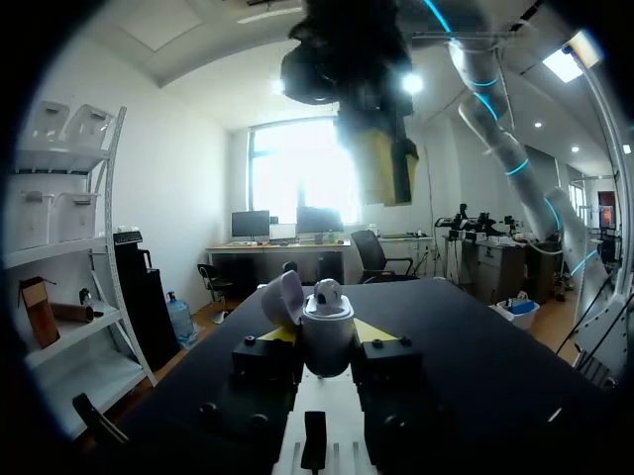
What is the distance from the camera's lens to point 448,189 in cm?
273.7

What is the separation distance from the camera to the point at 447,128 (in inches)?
99.30

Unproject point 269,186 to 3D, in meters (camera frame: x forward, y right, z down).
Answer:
(2.910, -0.830, -0.817)

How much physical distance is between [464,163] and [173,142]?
377.2 cm

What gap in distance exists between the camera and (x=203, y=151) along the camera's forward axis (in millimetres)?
2179

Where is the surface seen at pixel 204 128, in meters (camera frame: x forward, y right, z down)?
(2.107, -1.611, -1.508)

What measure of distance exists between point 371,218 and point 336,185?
68.0 cm

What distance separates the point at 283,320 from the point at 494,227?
3.143 meters

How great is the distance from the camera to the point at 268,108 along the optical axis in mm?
2299

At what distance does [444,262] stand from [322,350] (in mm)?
2911

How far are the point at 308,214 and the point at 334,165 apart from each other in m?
0.835

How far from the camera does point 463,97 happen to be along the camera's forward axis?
180.6 centimetres

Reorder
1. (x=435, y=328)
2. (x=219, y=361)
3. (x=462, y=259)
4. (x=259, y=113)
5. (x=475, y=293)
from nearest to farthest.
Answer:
(x=219, y=361) → (x=435, y=328) → (x=475, y=293) → (x=462, y=259) → (x=259, y=113)

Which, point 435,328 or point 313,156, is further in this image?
point 313,156

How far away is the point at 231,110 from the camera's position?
2145 mm

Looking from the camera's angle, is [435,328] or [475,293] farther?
[475,293]

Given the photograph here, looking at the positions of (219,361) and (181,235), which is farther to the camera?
(181,235)

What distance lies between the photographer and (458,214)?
2047 millimetres

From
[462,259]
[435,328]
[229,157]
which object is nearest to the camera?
[435,328]

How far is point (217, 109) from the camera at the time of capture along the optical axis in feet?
6.669

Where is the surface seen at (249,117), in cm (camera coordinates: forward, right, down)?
(244.1, -110.3, -178.2)

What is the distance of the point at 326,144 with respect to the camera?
2.778 m

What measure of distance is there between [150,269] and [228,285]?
0.858 m
